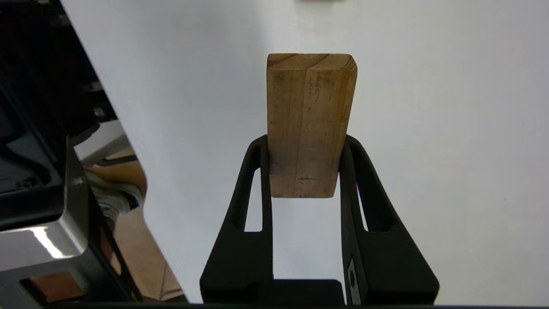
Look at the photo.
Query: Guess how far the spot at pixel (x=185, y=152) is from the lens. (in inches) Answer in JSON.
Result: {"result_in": 11.0}
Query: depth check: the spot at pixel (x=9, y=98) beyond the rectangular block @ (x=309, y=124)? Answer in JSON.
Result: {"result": true}
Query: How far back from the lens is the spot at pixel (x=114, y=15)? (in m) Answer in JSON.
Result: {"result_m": 0.222}
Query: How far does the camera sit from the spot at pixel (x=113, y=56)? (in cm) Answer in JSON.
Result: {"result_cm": 23.4}
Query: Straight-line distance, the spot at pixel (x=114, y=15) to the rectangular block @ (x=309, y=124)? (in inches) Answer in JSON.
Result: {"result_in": 8.2}
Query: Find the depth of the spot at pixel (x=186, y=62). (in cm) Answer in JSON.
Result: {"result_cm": 24.5}
